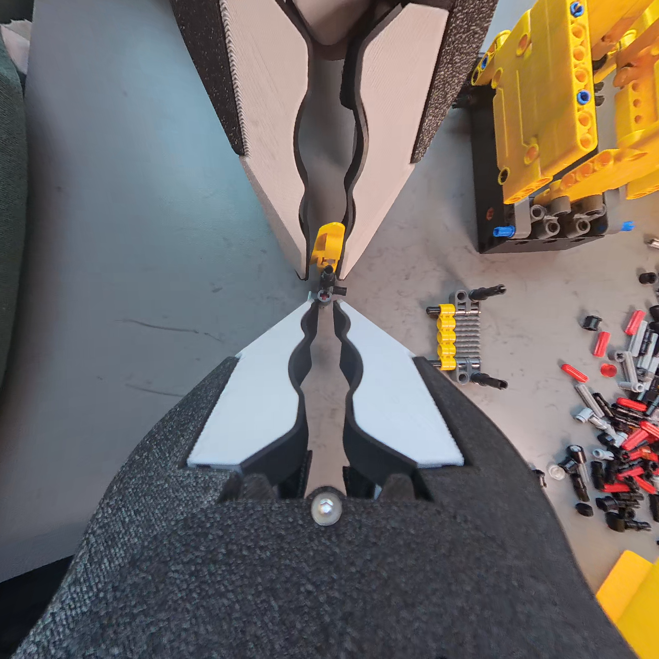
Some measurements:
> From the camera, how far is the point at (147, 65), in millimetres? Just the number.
161
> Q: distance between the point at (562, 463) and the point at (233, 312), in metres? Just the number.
0.222
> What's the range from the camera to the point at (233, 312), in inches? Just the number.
6.4
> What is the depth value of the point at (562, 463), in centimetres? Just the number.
17.2
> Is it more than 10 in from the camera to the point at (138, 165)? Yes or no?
No.
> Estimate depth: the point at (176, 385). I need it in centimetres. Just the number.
16.0
